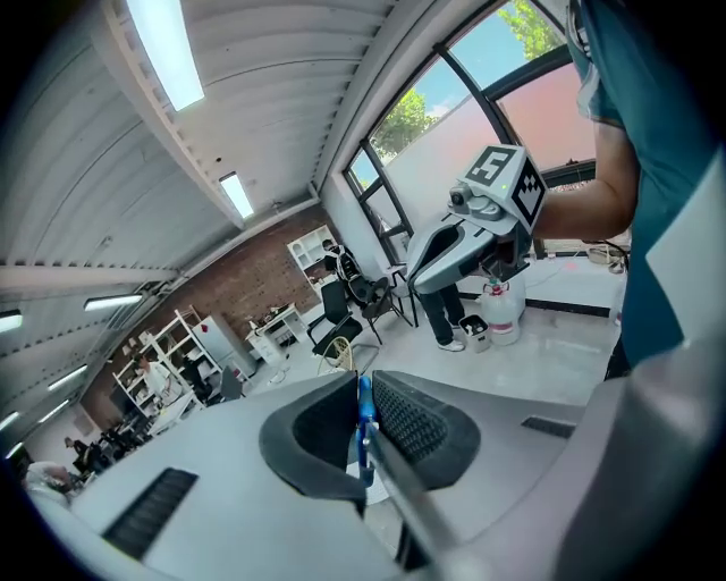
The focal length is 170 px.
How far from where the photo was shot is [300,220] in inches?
232.68

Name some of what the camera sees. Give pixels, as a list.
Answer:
- blue scissors (364, 417)

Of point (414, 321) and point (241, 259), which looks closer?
point (414, 321)

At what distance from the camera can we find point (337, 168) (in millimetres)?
4355

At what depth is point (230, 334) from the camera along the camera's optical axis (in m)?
4.803

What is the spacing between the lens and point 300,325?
549.8 cm

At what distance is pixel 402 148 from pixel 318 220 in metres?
4.150

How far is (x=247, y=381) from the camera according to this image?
4320mm

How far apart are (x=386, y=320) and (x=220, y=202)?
14.986ft

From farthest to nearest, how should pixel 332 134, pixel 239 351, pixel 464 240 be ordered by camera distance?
1. pixel 239 351
2. pixel 332 134
3. pixel 464 240

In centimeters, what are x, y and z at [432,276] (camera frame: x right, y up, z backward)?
(10.1, 1.6, -24.4)

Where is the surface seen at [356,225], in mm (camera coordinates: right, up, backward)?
(-243, 1921, -5173)

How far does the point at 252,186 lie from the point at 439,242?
5001mm

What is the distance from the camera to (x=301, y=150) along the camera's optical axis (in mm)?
3299

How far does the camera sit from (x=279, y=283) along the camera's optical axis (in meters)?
5.749

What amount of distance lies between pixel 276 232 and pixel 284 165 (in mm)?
2640

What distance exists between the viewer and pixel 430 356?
7.844 feet

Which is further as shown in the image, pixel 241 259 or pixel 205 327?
pixel 241 259
